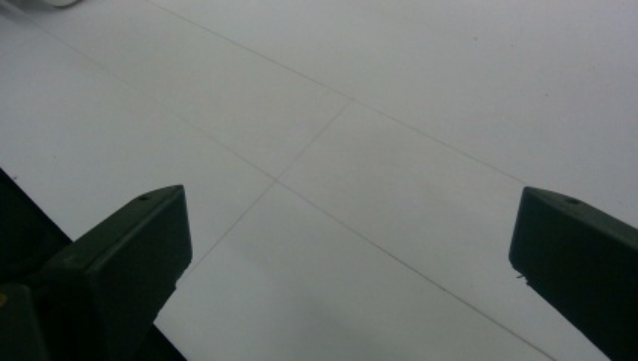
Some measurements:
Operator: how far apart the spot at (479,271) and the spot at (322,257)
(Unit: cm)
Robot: 9.0 cm.
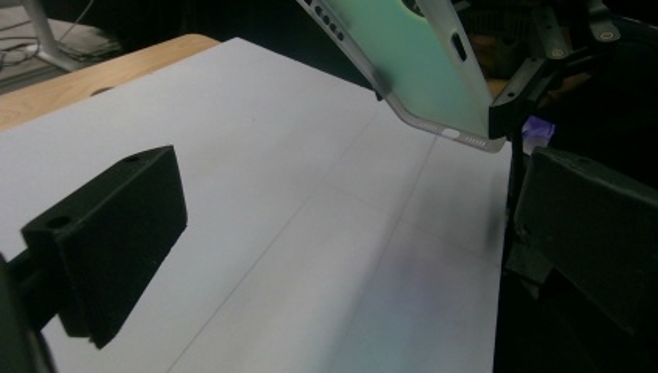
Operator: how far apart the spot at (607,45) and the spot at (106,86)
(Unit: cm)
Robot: 54.2 cm.
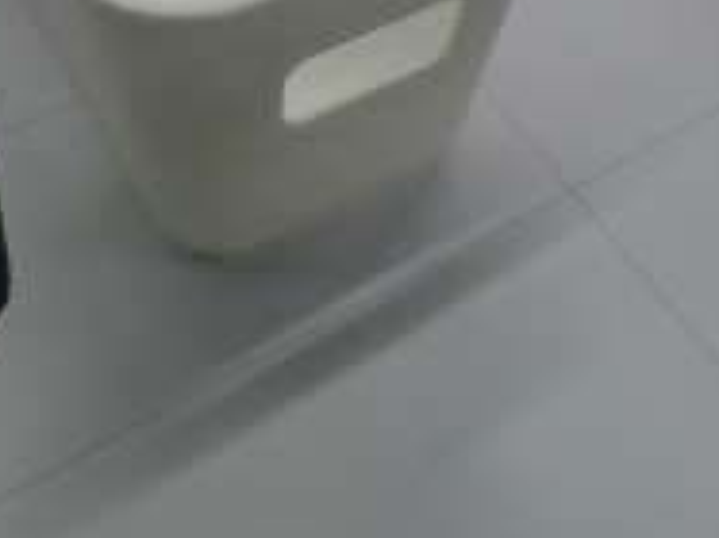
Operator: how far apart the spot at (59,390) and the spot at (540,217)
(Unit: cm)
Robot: 12.8 cm.
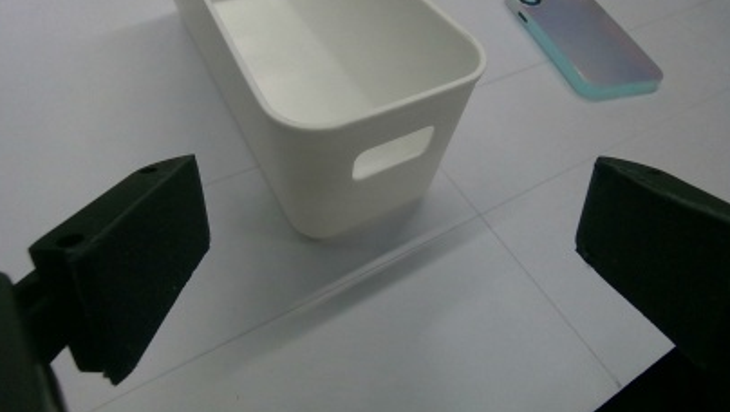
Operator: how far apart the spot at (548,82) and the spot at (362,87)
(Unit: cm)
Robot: 14.9 cm.
